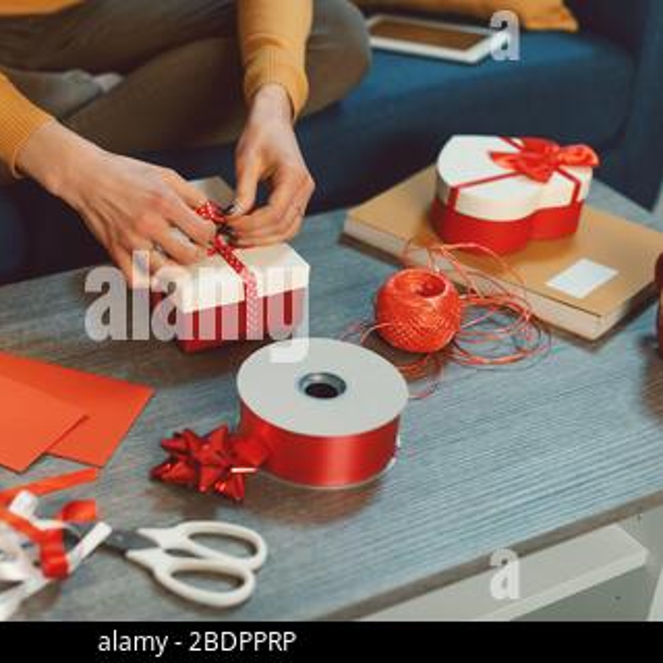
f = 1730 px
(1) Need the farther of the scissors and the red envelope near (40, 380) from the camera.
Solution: red envelope
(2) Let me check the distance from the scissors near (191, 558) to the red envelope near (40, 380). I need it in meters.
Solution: 0.23
